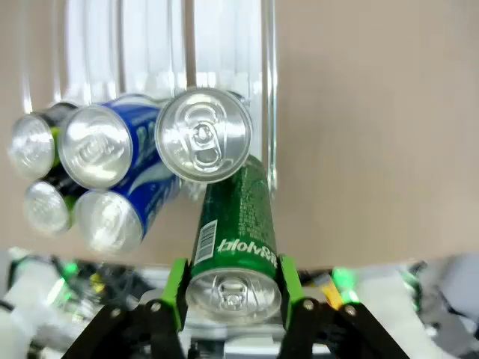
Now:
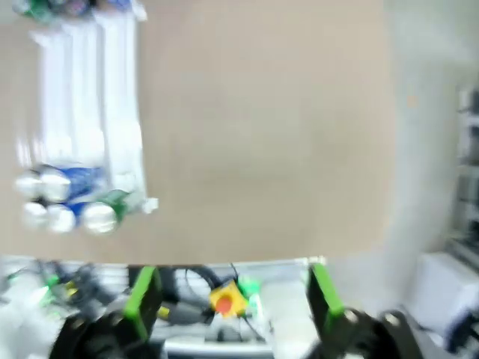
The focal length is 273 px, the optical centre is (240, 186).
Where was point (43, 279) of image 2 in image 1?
[57, 269]
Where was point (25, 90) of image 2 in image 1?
out of view
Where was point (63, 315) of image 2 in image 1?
[85, 316]
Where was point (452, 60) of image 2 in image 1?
out of view
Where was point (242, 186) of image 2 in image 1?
[403, 158]
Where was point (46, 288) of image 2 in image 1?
[62, 281]
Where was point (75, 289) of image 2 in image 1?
[101, 285]
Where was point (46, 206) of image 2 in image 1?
[67, 190]
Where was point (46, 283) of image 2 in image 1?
[61, 275]
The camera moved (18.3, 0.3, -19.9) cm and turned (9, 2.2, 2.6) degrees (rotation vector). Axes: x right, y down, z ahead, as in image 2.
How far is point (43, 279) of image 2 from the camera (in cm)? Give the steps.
Match in image 1: (57, 269)
Lens distortion: too large to triangulate
Estimated depth ≈ 67.2 cm
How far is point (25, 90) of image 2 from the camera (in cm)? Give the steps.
Match in image 1: out of view, so can't triangulate
Estimated depth ≈ 42.4 cm
